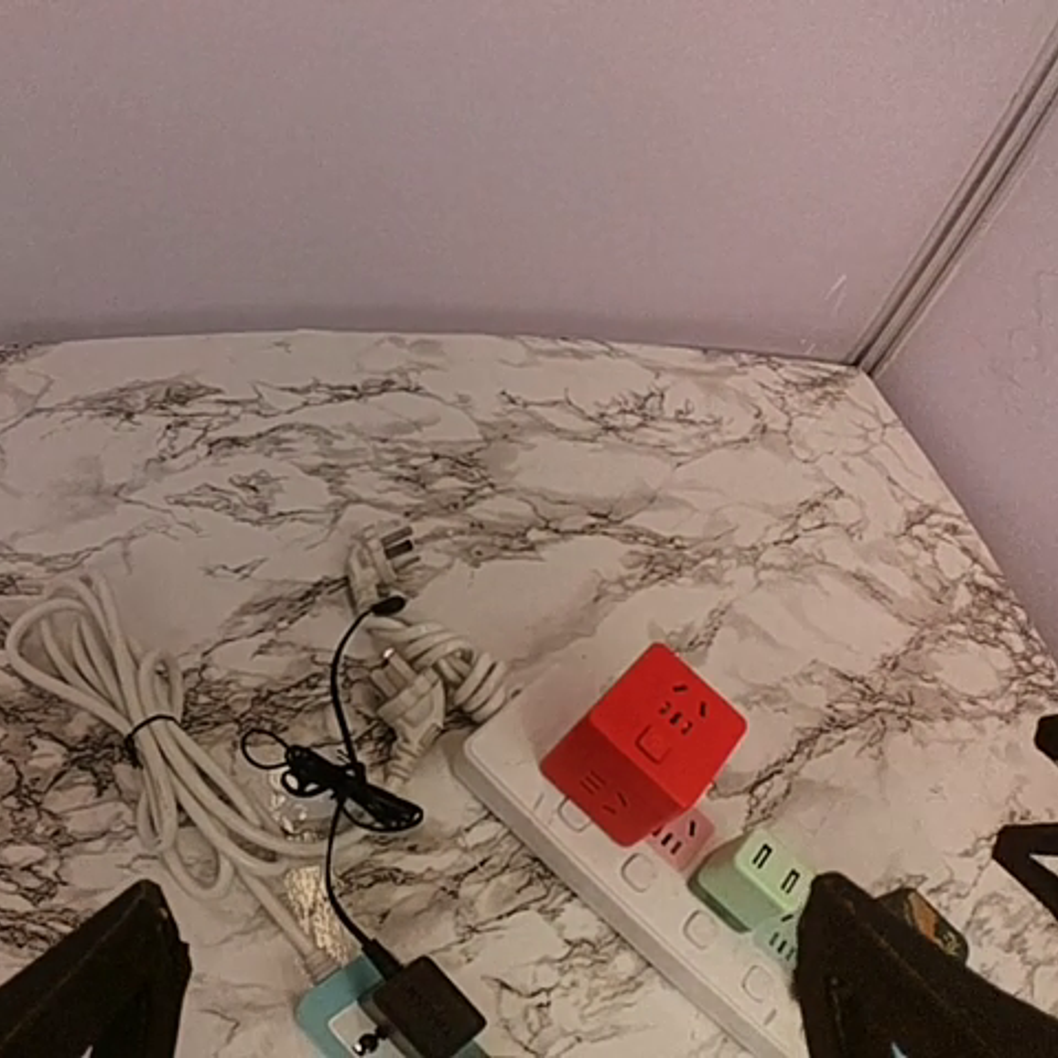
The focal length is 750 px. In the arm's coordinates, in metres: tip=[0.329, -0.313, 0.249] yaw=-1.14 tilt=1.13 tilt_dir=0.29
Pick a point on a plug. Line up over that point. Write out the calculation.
Plug: pixel (419, 1012)
Where the gripper would land: (344, 1004)
Gap right in the picture ≈ 0.022 m
Gap up in the picture ≈ -0.004 m
Picture right, in the arm's axes = (cos(yaw), sin(yaw)) = (cos(-1.14), sin(-1.14)) = (0.418, -0.909)
Picture up, in the arm's axes = (-sin(yaw), cos(yaw)) = (0.909, 0.418)
Move = gap right · picture right + gap up · picture up = 0.022 · (0.418, -0.909) + (-0.004) · (0.909, 0.418) = (0.006, -0.022) m
New position = tip + move = (0.329, -0.313) + (0.006, -0.022) = (0.335, -0.335) m
Length of the move = √(0.006² + (-0.022)²) = 0.023 m
Lined up before the move (within 0.02 m)? 0.023 ≥ 0.02, so no
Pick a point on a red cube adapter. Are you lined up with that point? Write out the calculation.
Red cube adapter: pixel (640, 759)
Where the gripper would land: (344, 1004)
Gap right in the picture ≈ 0.106 m
Gap up in the picture ≈ 0.095 m
Picture right, in the arm's axes = (cos(yaw), sin(yaw)) = (cos(-1.14), sin(-1.14)) = (0.418, -0.909)
Picture up, in the arm's axes = (-sin(yaw), cos(yaw)) = (0.909, 0.418)
Move = gap right · picture right + gap up · picture up = 0.106 · (0.418, -0.909) + 0.095 · (0.909, 0.418) = (0.131, -0.057) m
New position = tip + move = (0.329, -0.313) + (0.131, -0.057) = (0.460, -0.370) m
Length of the move = √(0.131² + (-0.057)²) = 0.143 m
Lined up (within 0.02 m)? 0.143 ≥ 0.02, so no
